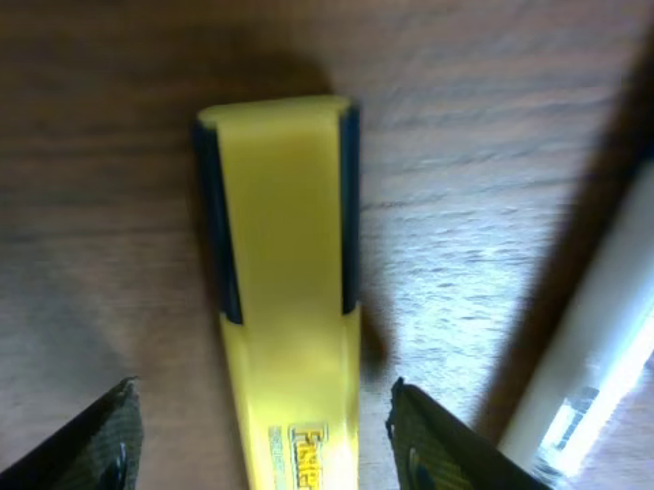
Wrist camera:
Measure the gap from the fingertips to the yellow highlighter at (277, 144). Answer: roughly 6.0 cm
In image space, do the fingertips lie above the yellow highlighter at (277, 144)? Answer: no
